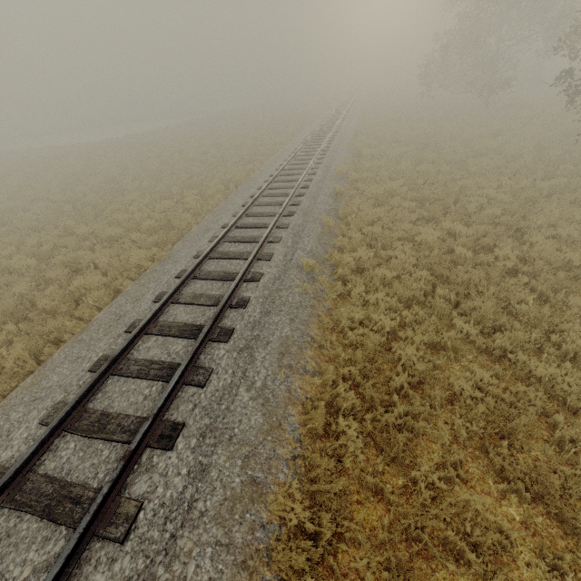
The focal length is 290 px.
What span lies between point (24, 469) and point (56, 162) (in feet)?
107

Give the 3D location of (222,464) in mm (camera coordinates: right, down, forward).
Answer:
(-981, 2522, 4215)

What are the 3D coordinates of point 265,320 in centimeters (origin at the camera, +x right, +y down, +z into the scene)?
(-57, 69, 660)

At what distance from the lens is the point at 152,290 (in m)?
8.00

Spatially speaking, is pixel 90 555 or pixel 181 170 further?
pixel 181 170

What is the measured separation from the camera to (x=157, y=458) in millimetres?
4219

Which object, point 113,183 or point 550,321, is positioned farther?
point 113,183

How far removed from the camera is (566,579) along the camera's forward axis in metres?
3.27

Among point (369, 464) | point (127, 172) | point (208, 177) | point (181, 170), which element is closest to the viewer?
point (369, 464)

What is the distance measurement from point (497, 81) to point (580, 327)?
29666 mm

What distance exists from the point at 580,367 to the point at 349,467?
496 cm

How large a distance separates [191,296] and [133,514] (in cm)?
457

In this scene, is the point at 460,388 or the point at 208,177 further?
the point at 208,177

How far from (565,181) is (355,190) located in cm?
800

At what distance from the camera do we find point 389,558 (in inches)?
133

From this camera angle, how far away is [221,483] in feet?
13.2

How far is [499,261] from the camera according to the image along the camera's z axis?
8.08 meters

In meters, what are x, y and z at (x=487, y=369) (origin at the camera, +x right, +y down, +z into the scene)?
(3.83, 1.55, 5.66)

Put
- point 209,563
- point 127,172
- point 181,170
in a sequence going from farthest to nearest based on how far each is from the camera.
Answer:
point 127,172 → point 181,170 → point 209,563

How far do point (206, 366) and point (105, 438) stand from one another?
182 centimetres

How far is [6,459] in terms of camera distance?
4430 mm

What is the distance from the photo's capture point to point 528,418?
422cm
